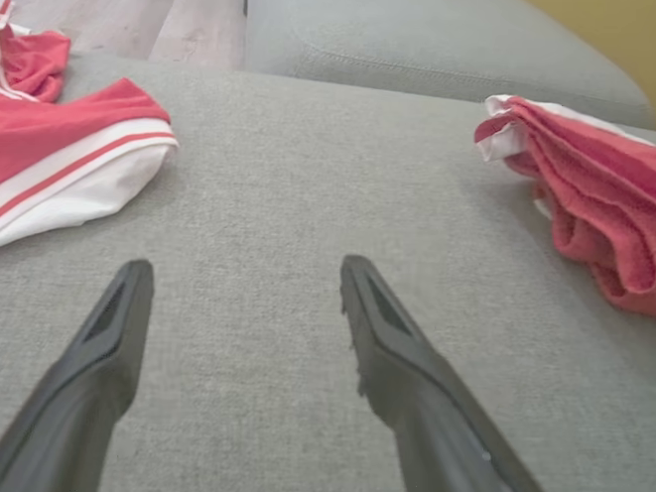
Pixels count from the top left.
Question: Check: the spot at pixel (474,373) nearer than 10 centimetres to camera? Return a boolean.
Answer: False

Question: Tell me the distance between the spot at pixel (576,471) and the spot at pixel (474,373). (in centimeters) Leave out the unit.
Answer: 4.8

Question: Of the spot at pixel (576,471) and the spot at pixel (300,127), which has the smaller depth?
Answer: spot at pixel (576,471)

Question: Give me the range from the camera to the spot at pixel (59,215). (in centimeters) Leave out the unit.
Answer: 20.5

